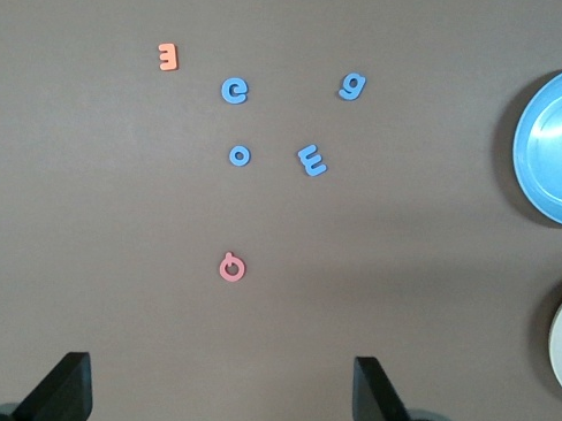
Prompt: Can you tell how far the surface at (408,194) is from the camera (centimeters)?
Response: 57.8

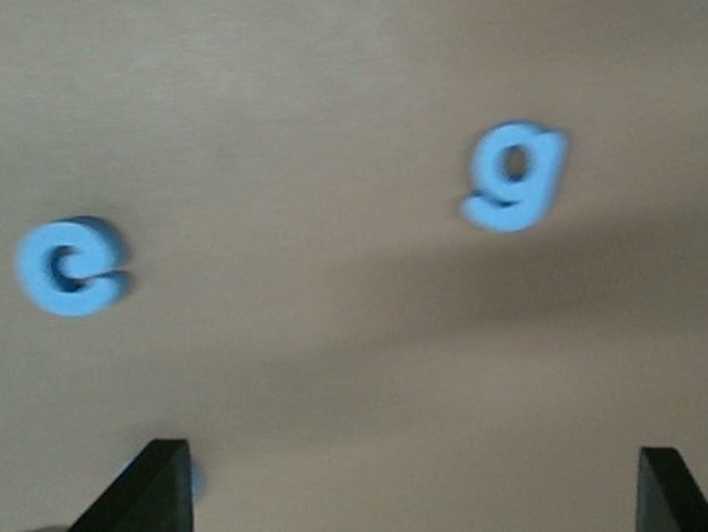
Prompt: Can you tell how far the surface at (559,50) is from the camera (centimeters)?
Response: 21.6

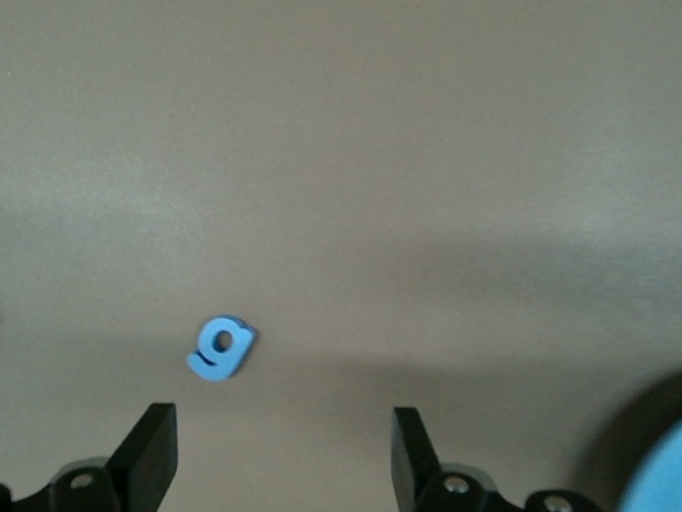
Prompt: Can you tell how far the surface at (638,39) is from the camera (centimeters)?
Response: 26.0

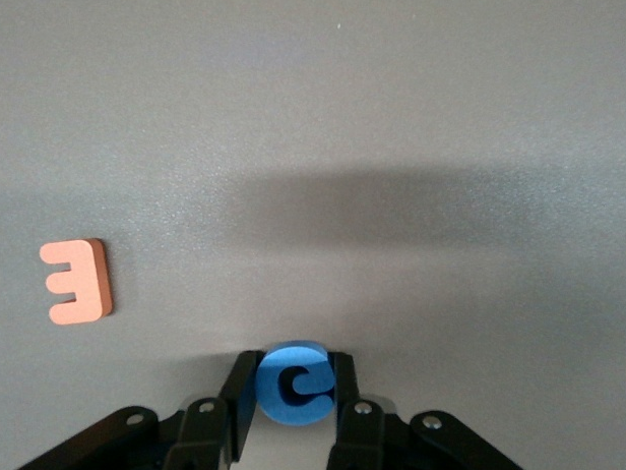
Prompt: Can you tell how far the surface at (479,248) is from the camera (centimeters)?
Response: 15.3

